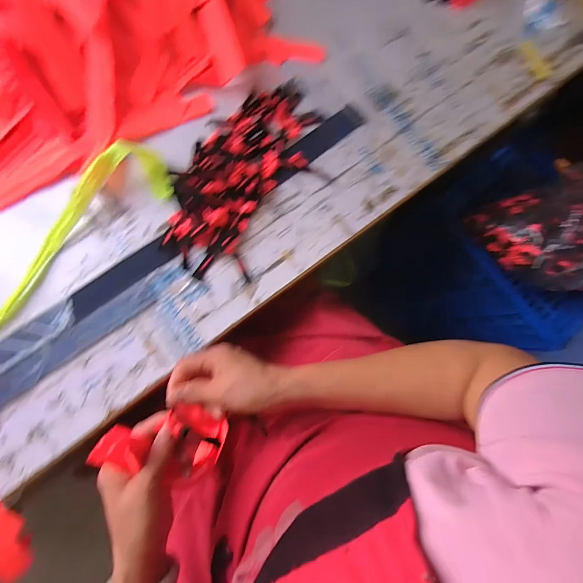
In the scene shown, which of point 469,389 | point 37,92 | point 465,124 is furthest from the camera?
point 465,124

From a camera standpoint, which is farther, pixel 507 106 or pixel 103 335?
pixel 507 106

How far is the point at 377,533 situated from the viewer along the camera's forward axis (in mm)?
184

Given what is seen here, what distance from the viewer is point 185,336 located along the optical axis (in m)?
0.408

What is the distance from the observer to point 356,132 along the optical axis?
46.6 centimetres

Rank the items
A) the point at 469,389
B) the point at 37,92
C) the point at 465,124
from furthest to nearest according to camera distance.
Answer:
the point at 465,124, the point at 37,92, the point at 469,389

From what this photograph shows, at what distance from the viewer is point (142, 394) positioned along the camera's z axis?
0.395 m

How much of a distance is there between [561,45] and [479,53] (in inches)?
5.86

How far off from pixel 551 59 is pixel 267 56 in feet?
1.549

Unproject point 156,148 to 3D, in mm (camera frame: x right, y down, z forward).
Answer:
(-185, -196, 421)

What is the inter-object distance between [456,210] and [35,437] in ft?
2.665

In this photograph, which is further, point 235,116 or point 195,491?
point 235,116

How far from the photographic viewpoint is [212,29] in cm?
44.1

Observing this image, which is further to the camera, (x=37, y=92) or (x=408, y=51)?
(x=408, y=51)

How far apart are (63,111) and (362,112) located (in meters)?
0.420

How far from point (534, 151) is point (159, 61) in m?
0.756

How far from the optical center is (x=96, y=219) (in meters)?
0.423

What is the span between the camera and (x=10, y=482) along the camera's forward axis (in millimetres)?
361

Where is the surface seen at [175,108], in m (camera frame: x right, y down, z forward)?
(-0.174, -0.275, 0.462)

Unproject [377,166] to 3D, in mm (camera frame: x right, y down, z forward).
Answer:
(129, -188, 464)

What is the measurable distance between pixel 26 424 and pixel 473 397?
50.4cm

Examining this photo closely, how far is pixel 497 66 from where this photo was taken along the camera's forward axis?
0.508 m

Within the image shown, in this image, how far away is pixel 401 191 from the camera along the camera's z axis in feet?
1.515
